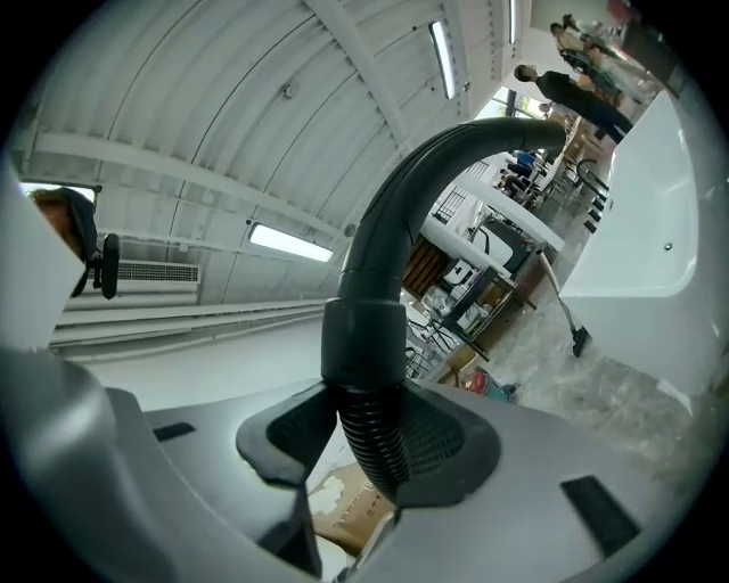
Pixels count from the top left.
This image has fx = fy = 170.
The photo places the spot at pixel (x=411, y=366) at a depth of 366 cm.
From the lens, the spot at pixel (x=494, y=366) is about 173 cm away.
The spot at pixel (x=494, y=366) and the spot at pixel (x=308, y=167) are 311 cm apart.
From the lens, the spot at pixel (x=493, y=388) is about 109 cm away.
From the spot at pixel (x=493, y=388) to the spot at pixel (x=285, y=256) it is 256 cm.
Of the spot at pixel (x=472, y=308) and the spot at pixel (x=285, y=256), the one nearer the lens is the spot at pixel (x=285, y=256).
